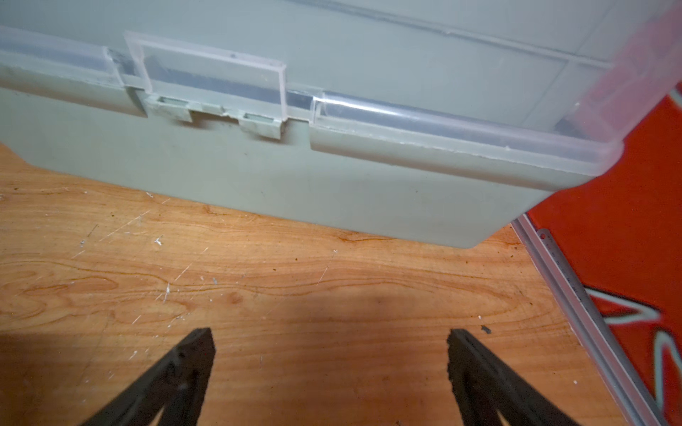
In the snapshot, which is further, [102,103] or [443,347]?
[443,347]

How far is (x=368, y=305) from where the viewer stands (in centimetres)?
18.1

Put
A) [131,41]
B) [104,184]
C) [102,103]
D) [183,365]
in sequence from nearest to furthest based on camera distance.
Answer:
1. [183,365]
2. [131,41]
3. [102,103]
4. [104,184]

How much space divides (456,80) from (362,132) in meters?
0.058

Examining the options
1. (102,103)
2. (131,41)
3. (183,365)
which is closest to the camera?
(183,365)

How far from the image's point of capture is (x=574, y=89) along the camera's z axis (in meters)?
0.124

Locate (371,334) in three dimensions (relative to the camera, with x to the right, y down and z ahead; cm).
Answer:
(2.7, 8.4, 16.9)

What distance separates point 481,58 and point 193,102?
0.144 m

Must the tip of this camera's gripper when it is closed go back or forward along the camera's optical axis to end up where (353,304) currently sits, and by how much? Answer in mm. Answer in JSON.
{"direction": "forward", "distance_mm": 84}

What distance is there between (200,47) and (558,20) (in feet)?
0.511

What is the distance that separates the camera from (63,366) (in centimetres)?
13.6

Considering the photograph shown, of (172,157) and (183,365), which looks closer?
(183,365)

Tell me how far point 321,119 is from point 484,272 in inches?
7.60

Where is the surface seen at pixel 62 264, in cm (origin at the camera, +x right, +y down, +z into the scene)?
(-19.3, 3.8, 17.0)

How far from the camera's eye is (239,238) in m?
0.200

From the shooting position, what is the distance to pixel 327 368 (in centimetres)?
15.3

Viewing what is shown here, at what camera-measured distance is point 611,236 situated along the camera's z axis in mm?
246

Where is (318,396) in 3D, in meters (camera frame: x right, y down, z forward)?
(-0.010, 0.106, 0.144)

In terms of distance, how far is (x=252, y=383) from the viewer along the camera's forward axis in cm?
14.3

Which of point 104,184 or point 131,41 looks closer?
point 131,41

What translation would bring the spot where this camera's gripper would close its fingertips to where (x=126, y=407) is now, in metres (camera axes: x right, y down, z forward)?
(-0.054, -0.003, -0.034)

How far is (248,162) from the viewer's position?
0.154 meters

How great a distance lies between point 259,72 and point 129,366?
0.562 ft

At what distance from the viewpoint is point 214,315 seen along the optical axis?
163 millimetres

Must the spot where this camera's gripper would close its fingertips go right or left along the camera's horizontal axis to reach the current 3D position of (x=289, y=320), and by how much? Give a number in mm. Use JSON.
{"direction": "left", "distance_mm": 32}

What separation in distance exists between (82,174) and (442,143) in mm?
281

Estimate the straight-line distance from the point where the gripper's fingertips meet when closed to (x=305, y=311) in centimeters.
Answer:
8.2
